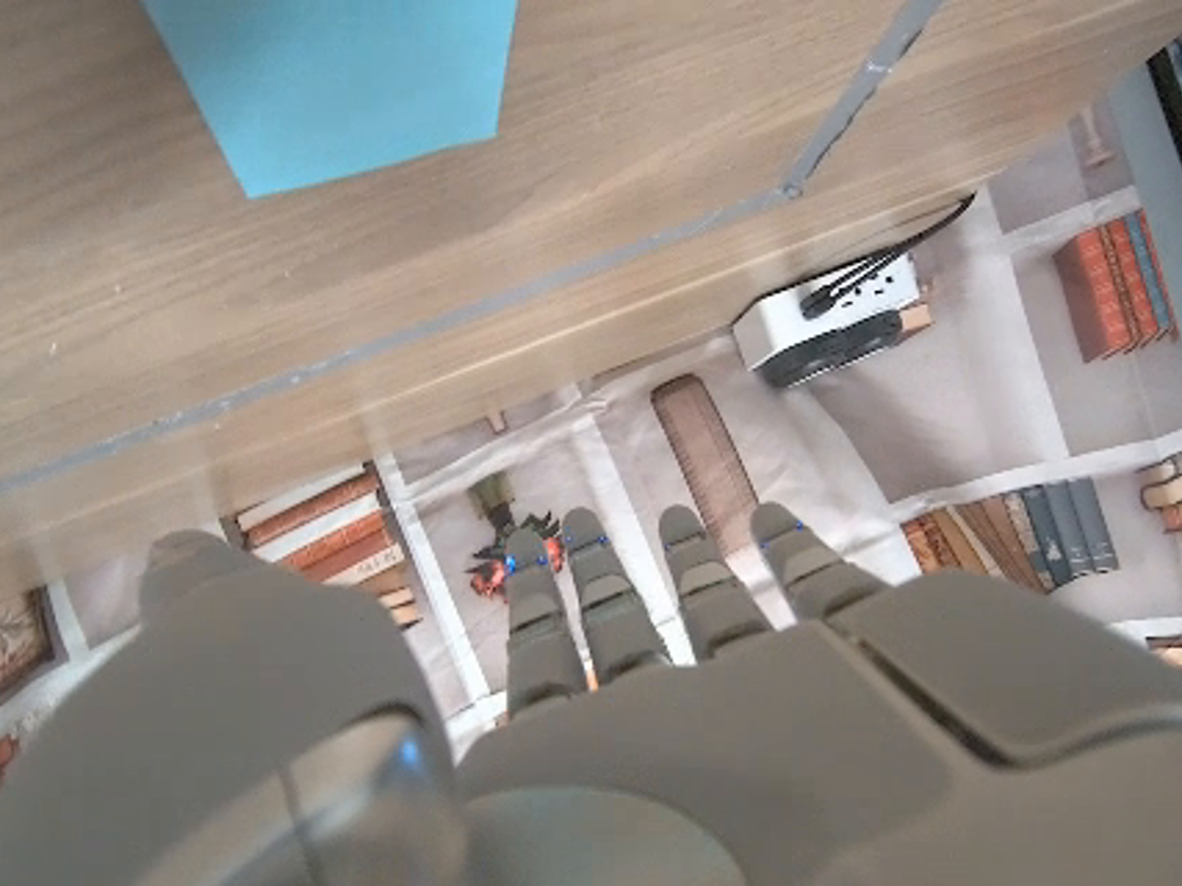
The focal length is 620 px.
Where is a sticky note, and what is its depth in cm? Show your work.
Location: (341, 81)
Edge pixels: (195, 99), (499, 99)
Apparent span = 499 − 195 = 304 px
Actual span ≈ 7.9 cm
Depth = focal length × actual span ÷ apparent span = 620 × 7.9 ÷ 304 = 16.1 cm
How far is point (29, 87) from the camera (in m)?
0.13
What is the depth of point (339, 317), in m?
0.28
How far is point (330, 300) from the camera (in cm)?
25.9
